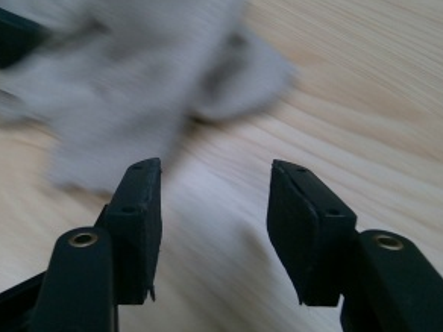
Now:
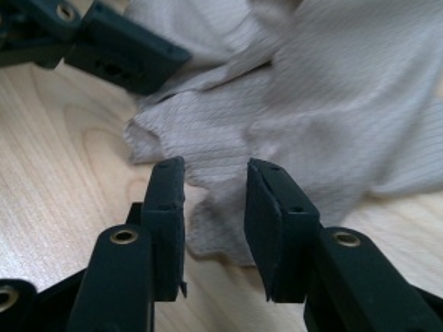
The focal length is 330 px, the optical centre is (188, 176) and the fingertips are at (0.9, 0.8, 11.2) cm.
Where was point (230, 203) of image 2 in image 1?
[83, 142]
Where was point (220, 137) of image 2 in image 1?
[77, 93]
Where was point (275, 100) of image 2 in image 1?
[118, 55]
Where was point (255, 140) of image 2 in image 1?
[107, 91]
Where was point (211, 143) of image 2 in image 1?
[70, 100]
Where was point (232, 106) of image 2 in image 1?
[84, 66]
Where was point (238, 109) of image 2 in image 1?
[89, 68]
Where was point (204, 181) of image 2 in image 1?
[60, 129]
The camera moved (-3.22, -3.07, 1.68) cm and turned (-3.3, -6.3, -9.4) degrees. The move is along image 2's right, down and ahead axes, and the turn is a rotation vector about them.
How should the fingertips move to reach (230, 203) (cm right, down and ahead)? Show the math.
In image 1: (83, 142)
Lens distortion: small
Corrected for the turn = (83, 142) rotated by (3.3, 6.3, 9.4) degrees = (129, 110)
Shift in x = 129 − 230 = -101 px
Pixels from centre = 129 − 188 = -59 px
Depth = (focal length × move right − pixels from centre × move ahead) ÷ shift = (330 × (-3.22) − (-59) × 1.68) ÷ (-101) = (-1062.6 − (-99.12)) ÷ (-101) = -963.48 ÷ (-101) = 9.5 cm
Right of the camera = (x − centre x) × depth ÷ focal length = (230 − 188) × 9.5 ÷ 330 = 1.2 cm
Down from the camera = (y − centre y) × depth ÷ focal length = (203 − 176) × 9.5 ÷ 330 = 0.8 cm
From the fingertips = (right, down, depth) − fingertips = (1.2, 0.8, 9.5) − (0.9, 0.8, 11.2) = (0.3, 0.0, -1.7) cm
Would closing now pinch that exact spot? yes
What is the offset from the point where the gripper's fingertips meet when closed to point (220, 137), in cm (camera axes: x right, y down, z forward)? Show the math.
In image 1: (77, 93)
Lens distortion: small
Corrected for the turn = (77, 93) rotated by (3.3, 6.3, 9.4) degrees = (131, 61)
Shift in x = 131 − 220 = -89 px
Pixels from centre = 131 − 188 = -57 px
Depth = (focal length × move right − pixels from centre × move ahead) ÷ shift = (330 × (-3.22) − (-57) × 1.68) ÷ (-89) = (-1062.6 − (-95.76)) ÷ (-89) = -966.84 ÷ (-89) = 10.9 cm
Right of the camera = (x − centre x) × depth ÷ focal length = (220 − 188) × 10.9 ÷ 330 = 1.1 cm
Down from the camera = (y − centre y) × depth ÷ focal length = (137 − 176) × 10.9 ÷ 330 = -1.3 cm
From the fingertips = (right, down, depth) − fingertips = (1.1, -1.3, 10.9) − (0.9, 0.8, 11.2) = (0.2, -2.1, -0.3) cm
Would closing now pinch that exact spot? no
